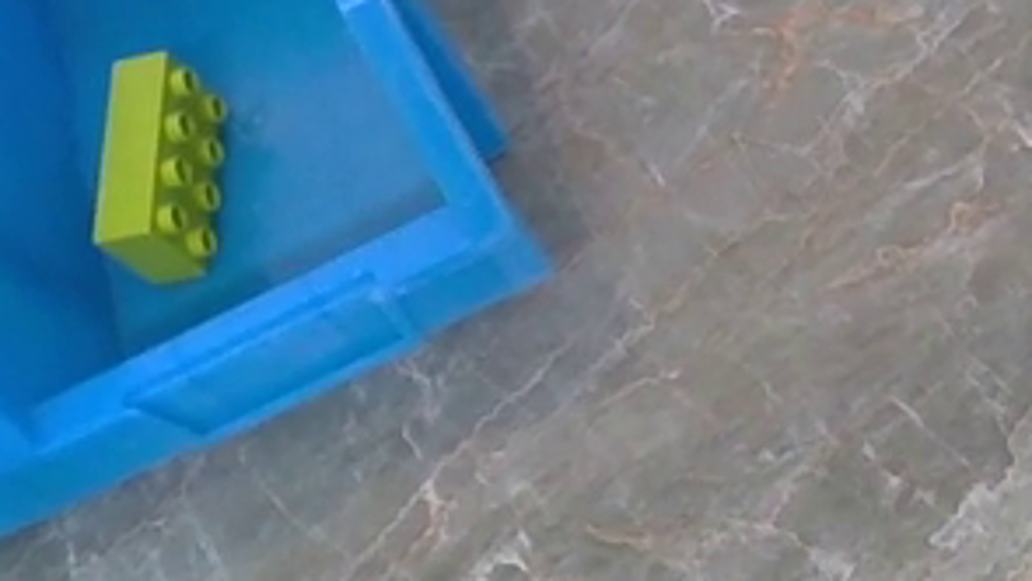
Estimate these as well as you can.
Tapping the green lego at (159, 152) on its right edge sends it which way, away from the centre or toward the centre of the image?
Away from the centre
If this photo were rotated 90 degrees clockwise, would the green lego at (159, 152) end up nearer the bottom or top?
Top
